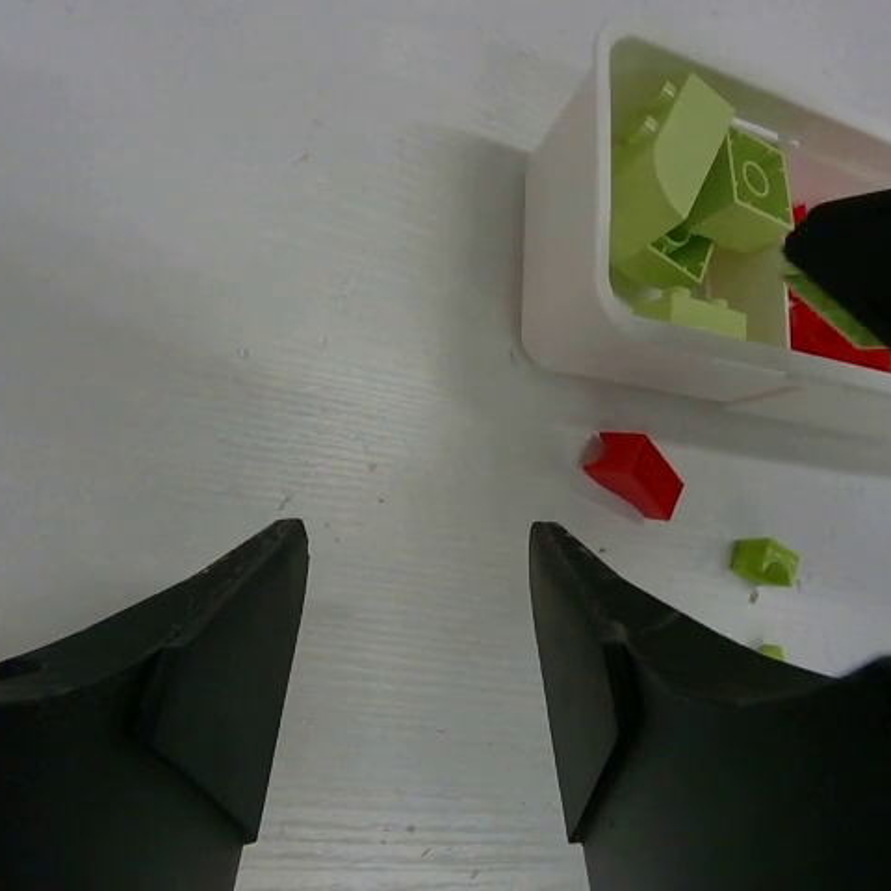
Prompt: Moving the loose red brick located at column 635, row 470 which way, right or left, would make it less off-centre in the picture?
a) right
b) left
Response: b)

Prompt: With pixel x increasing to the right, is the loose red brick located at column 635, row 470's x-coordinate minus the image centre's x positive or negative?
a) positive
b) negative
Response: a)

